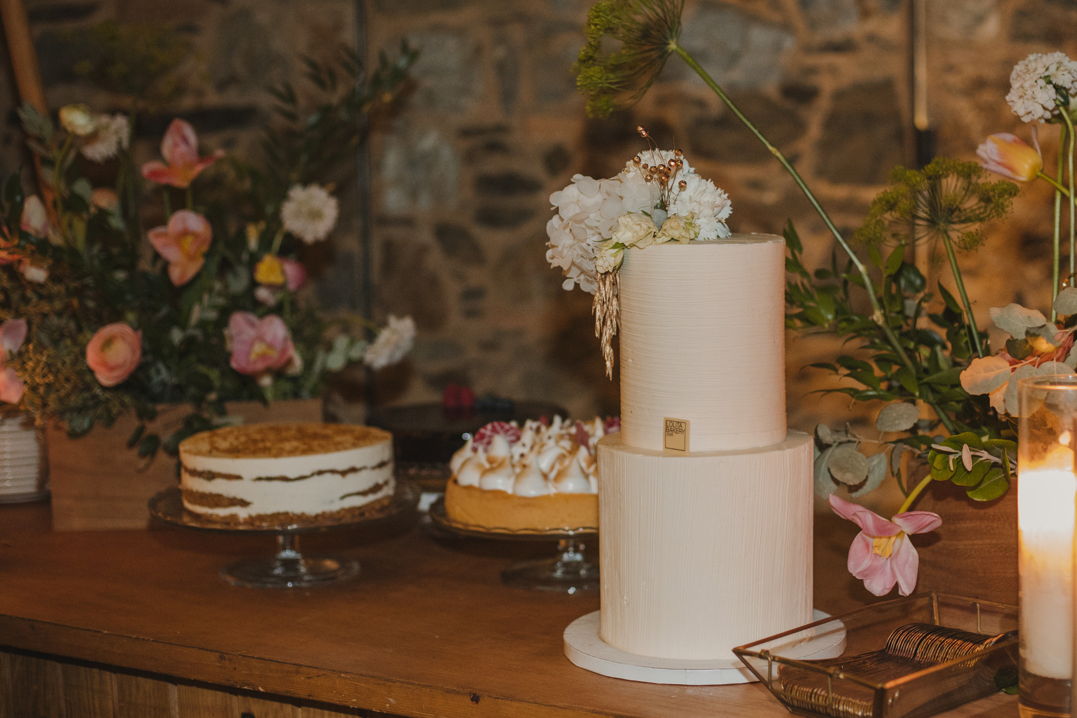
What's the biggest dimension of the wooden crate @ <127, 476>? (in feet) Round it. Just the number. 1
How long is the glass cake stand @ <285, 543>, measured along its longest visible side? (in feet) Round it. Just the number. 1
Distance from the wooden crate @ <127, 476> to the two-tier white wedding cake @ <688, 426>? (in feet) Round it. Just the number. 3
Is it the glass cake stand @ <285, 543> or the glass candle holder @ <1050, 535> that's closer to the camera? glass candle holder
